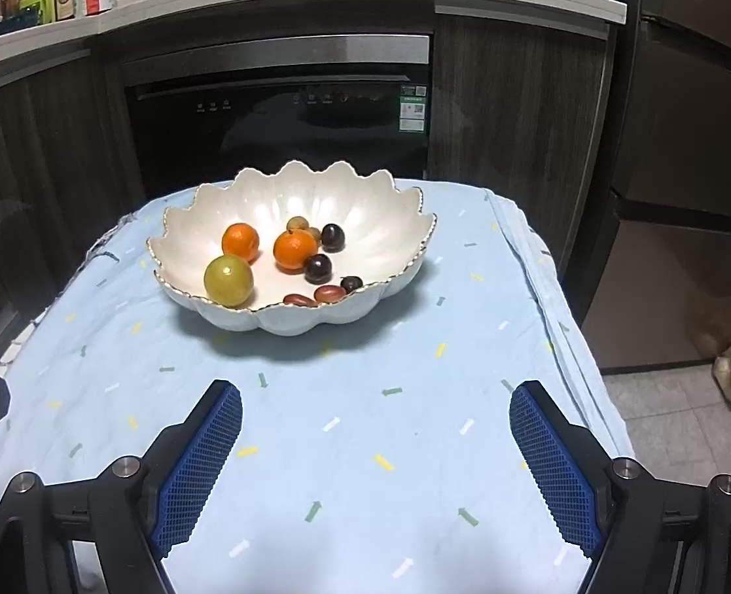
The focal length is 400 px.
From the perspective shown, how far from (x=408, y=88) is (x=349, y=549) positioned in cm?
63.6

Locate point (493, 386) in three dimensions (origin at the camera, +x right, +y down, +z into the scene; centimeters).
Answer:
(9.8, 7.0, 29.6)

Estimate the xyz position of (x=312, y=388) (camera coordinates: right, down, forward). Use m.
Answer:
(-0.040, 0.070, 0.302)

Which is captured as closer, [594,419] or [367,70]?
[594,419]

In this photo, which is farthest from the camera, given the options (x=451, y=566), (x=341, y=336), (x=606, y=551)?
(x=341, y=336)

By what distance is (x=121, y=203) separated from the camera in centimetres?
72.4

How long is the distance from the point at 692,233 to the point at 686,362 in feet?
1.504

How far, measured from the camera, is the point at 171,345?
335 millimetres

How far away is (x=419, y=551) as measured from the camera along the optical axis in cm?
20.2

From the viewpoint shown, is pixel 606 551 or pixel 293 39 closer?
pixel 606 551

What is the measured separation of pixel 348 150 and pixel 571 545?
0.662 m

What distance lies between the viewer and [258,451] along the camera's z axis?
258 millimetres

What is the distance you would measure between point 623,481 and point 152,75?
32.22 inches

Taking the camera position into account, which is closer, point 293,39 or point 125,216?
point 125,216

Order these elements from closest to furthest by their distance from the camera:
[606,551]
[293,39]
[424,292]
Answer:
[606,551] < [424,292] < [293,39]

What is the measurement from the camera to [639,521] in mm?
54

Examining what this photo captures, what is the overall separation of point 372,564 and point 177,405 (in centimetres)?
18.6

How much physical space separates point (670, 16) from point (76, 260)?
109.3cm

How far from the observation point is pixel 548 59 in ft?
1.772

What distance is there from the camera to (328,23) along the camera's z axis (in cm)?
53.6

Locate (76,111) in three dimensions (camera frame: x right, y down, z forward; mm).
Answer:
(-522, -320, 529)

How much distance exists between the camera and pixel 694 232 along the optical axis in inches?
23.05

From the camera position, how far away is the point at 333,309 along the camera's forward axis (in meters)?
0.297
